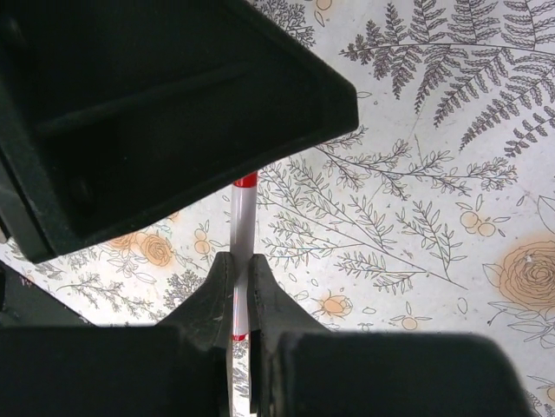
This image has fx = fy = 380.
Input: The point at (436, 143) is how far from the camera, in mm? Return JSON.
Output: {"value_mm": 213}
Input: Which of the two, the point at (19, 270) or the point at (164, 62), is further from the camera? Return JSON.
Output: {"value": "point at (19, 270)"}
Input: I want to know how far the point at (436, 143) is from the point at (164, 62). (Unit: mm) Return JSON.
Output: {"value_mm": 173}
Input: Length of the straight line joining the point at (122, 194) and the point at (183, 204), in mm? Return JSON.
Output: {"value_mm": 14}
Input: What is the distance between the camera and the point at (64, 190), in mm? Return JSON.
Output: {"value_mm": 68}
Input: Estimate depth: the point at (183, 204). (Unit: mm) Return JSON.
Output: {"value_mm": 84}
